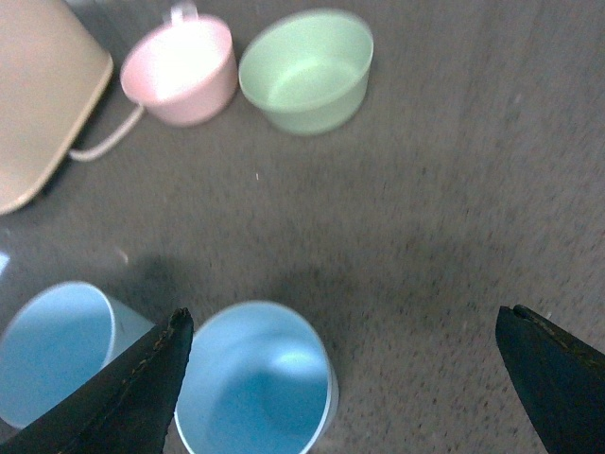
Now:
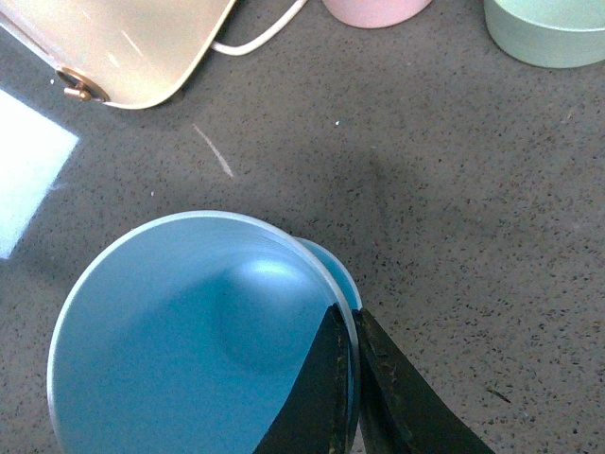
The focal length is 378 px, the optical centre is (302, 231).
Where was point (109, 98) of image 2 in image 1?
out of view
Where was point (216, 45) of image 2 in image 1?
[71, 154]
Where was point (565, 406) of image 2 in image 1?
hidden
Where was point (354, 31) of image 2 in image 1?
[178, 130]
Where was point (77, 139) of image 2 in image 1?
out of view
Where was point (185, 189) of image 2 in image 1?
[44, 274]
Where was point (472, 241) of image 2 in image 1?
[262, 273]
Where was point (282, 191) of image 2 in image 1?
[121, 261]
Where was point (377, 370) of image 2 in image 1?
on the gripper
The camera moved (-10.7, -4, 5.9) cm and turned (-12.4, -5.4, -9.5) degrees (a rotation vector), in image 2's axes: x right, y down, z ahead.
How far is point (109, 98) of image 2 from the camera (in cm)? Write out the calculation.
Match in image 1: out of view, so can't triangulate
Depth by eye ≈ 29.5 cm
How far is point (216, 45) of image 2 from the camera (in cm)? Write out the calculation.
Match in image 1: (71, 154)
Lens distortion: small
Without the rotation = (71, 154) rotated by (12.4, 5.4, 9.5) degrees = (124, 34)
Shift in x = 124 − 216 = -92 px
Pixels from centre = 124 − 302 = -178 px
Depth = (focal length × move right − pixels from centre × move ahead) ÷ shift = (378 × (-10.7) − (-178) × 5.9) ÷ (-92) = (-4044.6 − (-1050.2)) ÷ (-92) = -2994.4 ÷ (-92) = 32.5 cm
